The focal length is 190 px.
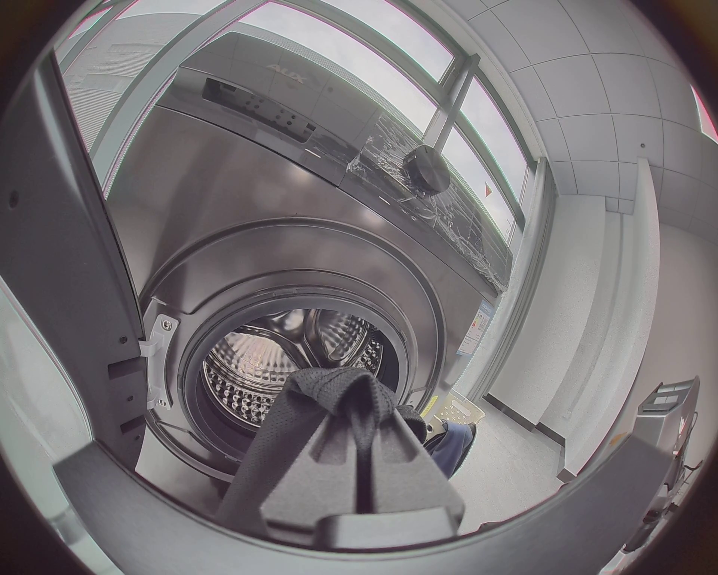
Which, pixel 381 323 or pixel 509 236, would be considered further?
pixel 509 236

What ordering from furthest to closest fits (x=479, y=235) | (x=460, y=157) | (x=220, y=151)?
(x=460, y=157) > (x=479, y=235) > (x=220, y=151)

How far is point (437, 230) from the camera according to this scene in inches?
9.01

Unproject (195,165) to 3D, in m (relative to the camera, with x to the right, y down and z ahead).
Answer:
(-0.143, -0.106, 0.120)

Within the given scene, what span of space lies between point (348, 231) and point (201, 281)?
0.503 feet

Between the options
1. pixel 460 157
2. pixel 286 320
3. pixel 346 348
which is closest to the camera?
pixel 286 320

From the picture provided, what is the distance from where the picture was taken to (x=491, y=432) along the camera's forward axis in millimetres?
1153

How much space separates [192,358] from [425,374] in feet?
1.110

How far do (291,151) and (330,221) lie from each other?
0.249 ft

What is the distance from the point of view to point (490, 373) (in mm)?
1641

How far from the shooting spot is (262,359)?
475 millimetres

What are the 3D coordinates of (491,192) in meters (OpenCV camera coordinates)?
(1.133, -0.806, 1.362)

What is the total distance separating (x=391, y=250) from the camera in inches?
8.63

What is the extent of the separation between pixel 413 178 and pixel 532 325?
7.631 ft

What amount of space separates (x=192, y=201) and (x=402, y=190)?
0.206 metres

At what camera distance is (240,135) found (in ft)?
0.420

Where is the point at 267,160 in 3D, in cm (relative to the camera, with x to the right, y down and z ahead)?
(-8.1, -11.2, 14.4)

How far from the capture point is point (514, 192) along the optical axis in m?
1.471

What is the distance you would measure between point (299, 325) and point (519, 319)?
7.110ft

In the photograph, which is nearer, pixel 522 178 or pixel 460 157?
pixel 460 157

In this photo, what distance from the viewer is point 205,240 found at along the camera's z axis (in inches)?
5.65

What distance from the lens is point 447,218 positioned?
229mm

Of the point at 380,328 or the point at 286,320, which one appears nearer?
the point at 380,328
